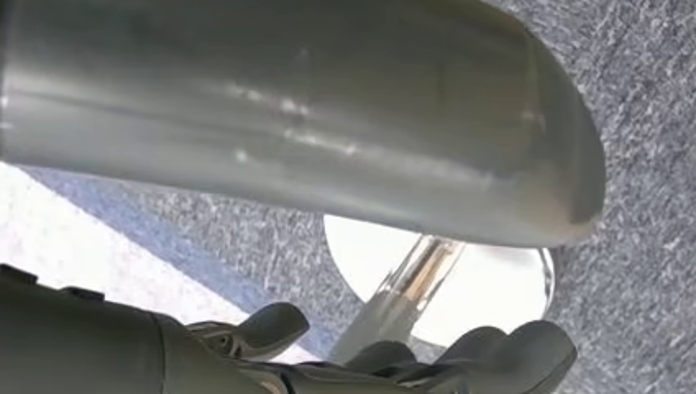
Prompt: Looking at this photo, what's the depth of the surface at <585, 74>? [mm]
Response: 648 mm

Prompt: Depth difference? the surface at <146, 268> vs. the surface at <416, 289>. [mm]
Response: 439 mm

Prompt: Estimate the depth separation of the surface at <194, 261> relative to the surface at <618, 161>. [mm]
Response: 481 mm

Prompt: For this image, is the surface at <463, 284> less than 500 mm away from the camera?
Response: no

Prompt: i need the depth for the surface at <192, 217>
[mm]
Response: 1098 mm

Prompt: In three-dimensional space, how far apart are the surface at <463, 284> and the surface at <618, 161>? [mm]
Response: 271 mm

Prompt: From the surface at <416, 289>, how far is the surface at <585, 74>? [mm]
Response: 297 mm

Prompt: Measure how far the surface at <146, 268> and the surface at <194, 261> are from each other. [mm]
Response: 117 mm

